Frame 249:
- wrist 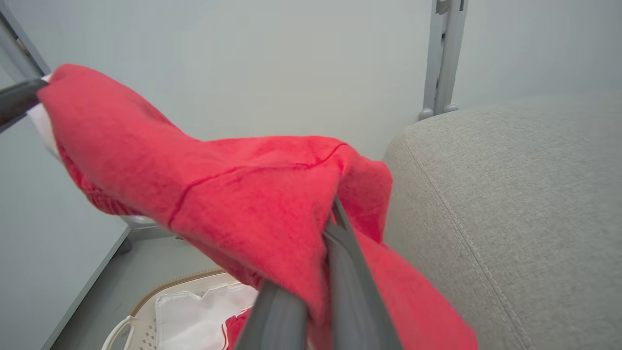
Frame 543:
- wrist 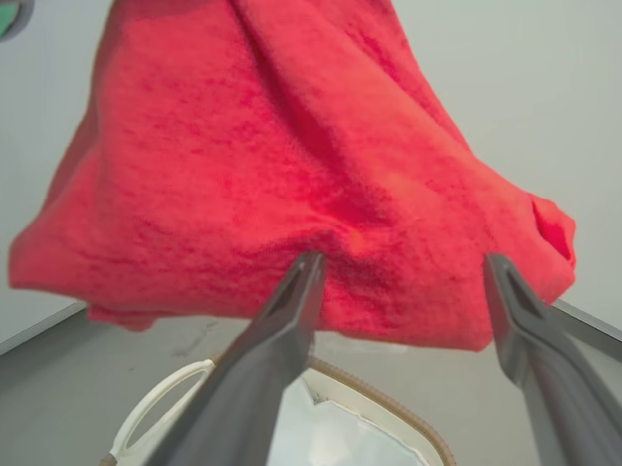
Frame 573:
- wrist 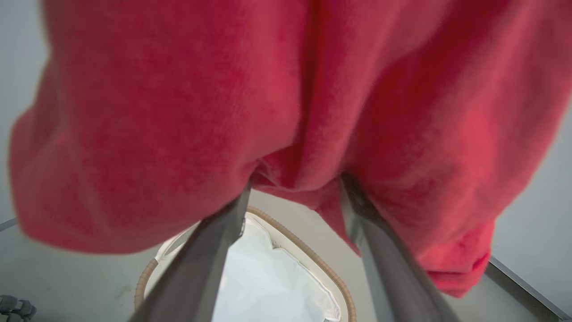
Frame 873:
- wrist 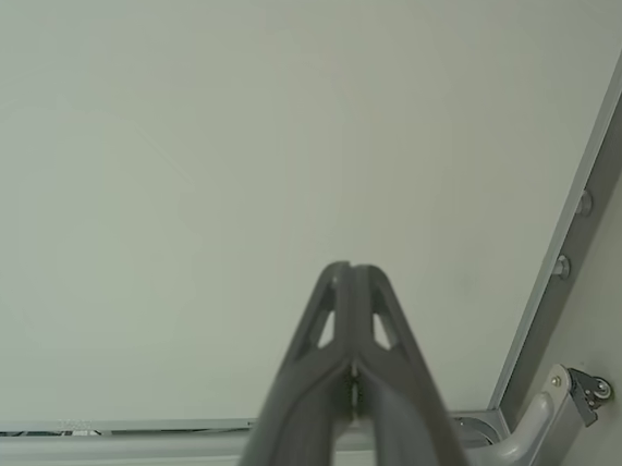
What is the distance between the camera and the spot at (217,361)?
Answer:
0.806m
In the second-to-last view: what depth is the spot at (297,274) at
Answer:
0.387m
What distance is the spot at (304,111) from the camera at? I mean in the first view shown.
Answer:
0.650m
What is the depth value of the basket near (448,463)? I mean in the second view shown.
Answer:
0.355m
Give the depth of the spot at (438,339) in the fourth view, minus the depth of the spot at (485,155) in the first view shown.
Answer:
0.540m
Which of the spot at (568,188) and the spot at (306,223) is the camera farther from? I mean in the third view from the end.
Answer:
The spot at (568,188)
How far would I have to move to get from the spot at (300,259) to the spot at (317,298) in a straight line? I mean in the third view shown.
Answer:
0.071m
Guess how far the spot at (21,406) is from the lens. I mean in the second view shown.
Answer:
0.580m
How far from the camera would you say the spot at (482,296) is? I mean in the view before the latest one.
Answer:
0.507m
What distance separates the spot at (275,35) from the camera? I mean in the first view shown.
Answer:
0.540m
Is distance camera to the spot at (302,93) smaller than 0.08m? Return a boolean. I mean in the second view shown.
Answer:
False
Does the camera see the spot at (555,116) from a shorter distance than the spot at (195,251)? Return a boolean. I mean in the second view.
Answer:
False
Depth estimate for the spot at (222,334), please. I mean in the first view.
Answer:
0.453m
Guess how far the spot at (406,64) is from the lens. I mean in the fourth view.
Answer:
0.590m
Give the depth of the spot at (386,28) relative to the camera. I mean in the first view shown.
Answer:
0.539m
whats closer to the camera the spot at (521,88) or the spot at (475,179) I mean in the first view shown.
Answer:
The spot at (475,179)
